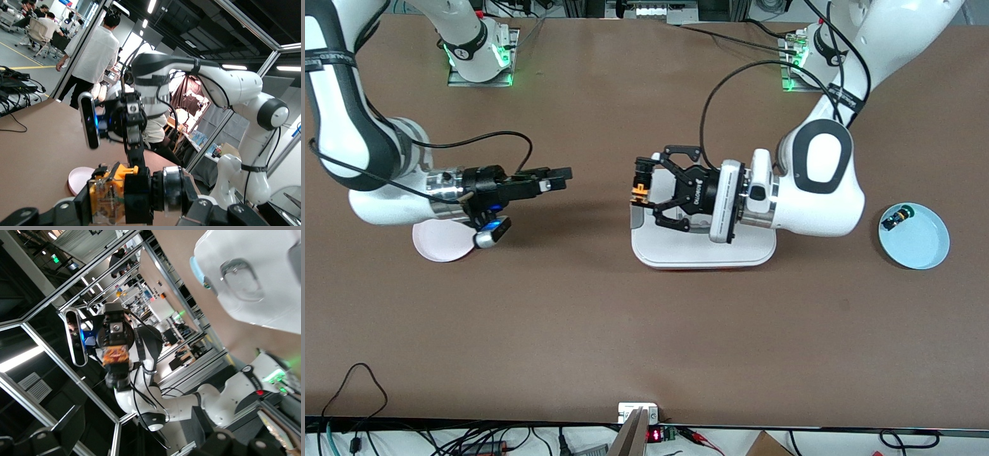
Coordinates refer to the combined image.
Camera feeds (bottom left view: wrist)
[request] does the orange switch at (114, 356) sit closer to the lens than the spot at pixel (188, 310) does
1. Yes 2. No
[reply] 1. Yes
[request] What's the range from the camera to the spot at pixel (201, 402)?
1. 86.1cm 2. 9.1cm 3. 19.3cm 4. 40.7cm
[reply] 1. 86.1cm
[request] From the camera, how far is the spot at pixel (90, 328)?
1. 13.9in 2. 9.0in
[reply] 1. 13.9in
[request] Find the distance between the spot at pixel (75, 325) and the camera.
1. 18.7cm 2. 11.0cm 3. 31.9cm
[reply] 3. 31.9cm
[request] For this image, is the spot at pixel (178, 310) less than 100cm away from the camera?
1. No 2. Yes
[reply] 1. No
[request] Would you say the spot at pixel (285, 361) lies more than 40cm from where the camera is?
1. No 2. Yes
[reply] 2. Yes
